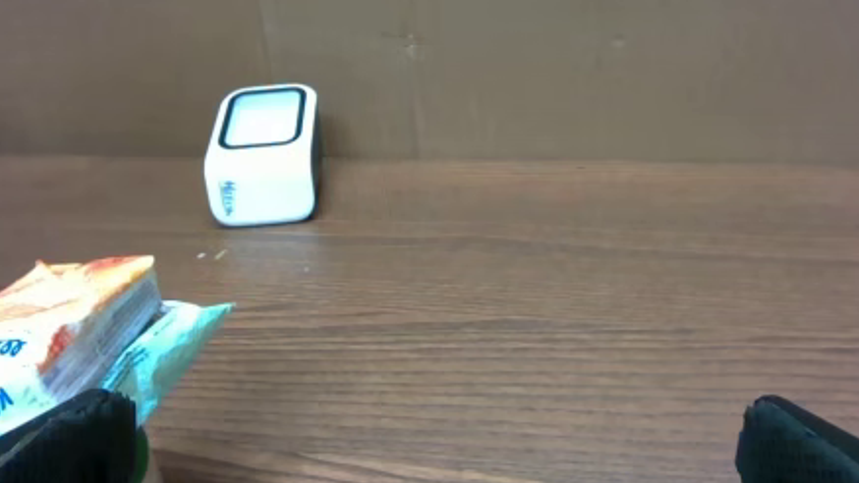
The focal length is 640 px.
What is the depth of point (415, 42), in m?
0.610
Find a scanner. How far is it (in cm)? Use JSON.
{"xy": [266, 154], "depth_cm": 53.3}
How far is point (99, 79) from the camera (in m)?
0.706
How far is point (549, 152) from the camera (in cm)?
62.9
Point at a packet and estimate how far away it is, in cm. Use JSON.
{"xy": [32, 356], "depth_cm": 19.5}
